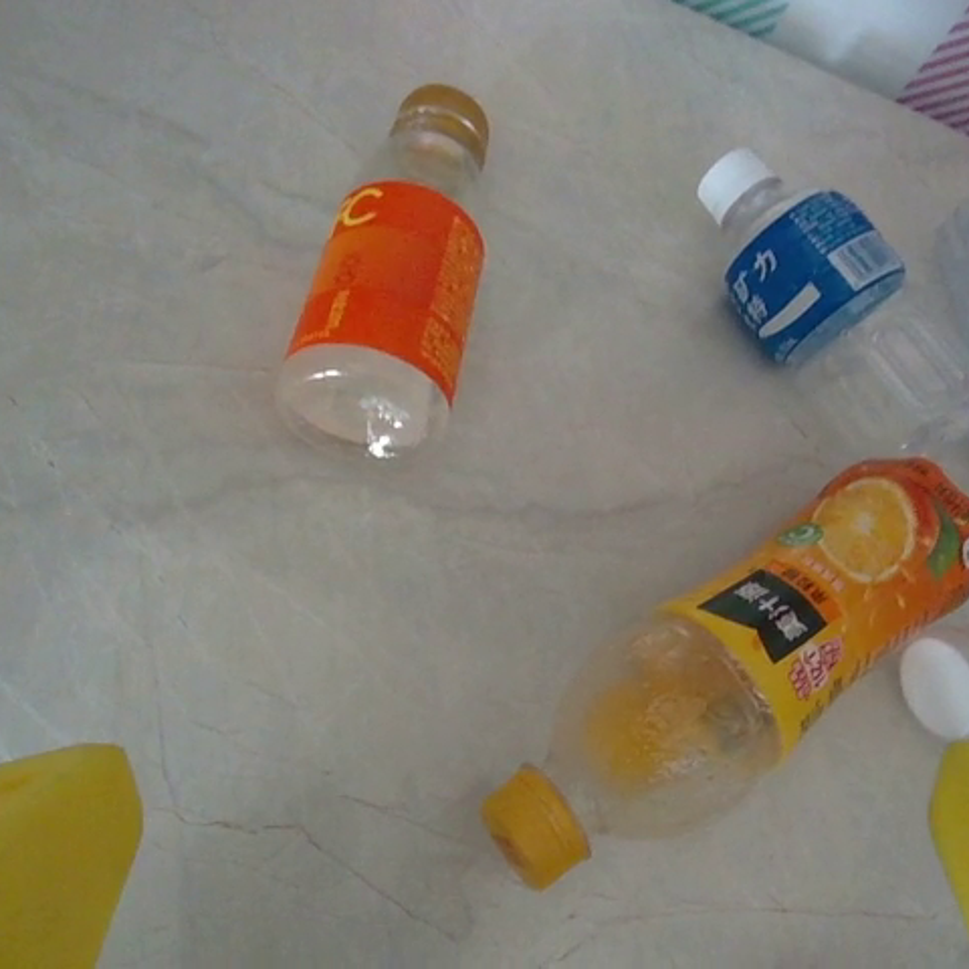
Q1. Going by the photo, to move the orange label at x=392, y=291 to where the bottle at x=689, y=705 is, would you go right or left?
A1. right

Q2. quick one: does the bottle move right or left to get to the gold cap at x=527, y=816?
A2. left

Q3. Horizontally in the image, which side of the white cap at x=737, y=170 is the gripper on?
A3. left

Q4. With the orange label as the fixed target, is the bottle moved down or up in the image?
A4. up

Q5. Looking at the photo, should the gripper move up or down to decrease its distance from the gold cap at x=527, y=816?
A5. down

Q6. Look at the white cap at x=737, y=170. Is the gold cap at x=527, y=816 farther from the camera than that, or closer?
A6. closer

